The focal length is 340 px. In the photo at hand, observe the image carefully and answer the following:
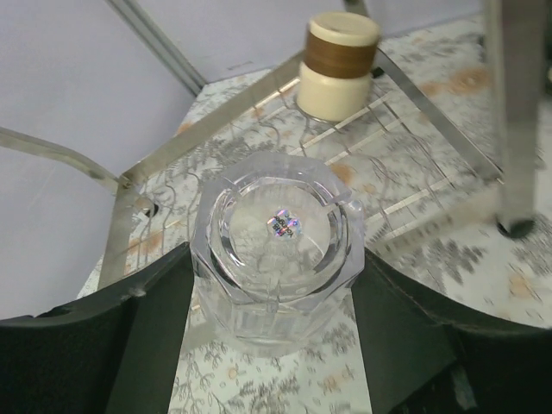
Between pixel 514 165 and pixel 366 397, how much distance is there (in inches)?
7.17

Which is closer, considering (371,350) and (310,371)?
(371,350)

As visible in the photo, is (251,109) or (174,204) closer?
(251,109)

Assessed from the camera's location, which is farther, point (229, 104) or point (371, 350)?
point (229, 104)

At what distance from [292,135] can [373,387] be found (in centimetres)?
36.8

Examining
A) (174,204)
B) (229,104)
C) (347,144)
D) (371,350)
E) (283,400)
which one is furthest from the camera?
(174,204)

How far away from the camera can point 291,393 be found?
26.7cm

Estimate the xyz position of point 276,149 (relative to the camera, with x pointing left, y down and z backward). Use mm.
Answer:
(2, -82, -445)

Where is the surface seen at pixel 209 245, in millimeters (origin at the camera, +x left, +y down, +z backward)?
(24, 12, -117)

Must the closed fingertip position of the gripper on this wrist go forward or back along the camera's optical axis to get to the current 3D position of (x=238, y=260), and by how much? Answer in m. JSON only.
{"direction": "back", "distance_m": 0.031}

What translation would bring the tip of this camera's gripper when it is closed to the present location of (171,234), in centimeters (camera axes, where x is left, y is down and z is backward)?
(14.5, 1.2, -31.7)

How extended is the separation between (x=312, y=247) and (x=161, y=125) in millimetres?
620

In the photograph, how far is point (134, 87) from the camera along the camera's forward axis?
0.616 metres

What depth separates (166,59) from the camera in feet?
2.137

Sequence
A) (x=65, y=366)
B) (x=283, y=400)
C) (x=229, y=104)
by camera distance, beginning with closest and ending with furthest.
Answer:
(x=65, y=366)
(x=283, y=400)
(x=229, y=104)

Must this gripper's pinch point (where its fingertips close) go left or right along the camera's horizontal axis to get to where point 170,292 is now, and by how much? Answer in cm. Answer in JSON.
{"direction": "left", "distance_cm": 3.3}

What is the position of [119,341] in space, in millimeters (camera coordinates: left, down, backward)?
(38, 31, -80)

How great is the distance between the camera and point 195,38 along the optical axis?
0.615 m

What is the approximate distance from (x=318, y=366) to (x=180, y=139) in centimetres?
33.3

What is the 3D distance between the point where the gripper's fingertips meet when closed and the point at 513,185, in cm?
16.4

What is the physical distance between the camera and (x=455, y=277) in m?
0.250

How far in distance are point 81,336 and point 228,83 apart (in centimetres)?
62.4

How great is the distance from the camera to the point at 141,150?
62.8 cm

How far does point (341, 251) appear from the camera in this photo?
0.121 meters

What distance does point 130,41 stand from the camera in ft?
1.984

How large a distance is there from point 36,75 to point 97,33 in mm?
131

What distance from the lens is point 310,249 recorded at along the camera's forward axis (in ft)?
0.402
